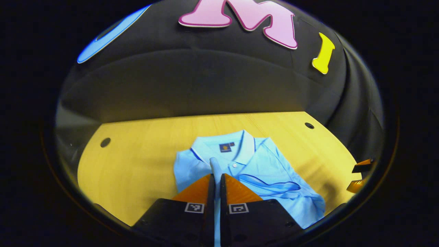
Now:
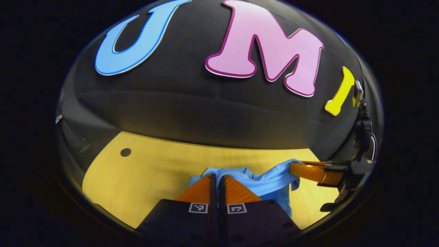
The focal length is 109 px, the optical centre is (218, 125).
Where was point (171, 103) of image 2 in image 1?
[144, 66]
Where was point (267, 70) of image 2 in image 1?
[243, 21]
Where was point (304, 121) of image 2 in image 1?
[295, 76]
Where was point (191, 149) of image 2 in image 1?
[174, 122]
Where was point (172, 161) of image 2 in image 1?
[153, 138]
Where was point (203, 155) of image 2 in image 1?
[189, 127]
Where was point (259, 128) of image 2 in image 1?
[248, 83]
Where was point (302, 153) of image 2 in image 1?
[300, 116]
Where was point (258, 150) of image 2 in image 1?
[252, 115]
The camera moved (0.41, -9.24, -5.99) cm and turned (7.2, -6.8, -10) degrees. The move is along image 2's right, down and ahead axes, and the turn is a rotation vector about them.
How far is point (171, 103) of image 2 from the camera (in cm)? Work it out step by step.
Match in image 1: (144, 66)
Lens distortion: too large to triangulate
Depth by eye ≈ 28.2 cm
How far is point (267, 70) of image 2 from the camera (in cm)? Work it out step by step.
Match in image 1: (243, 21)
Lens distortion: too large to triangulate
Depth by eye ≈ 21.6 cm
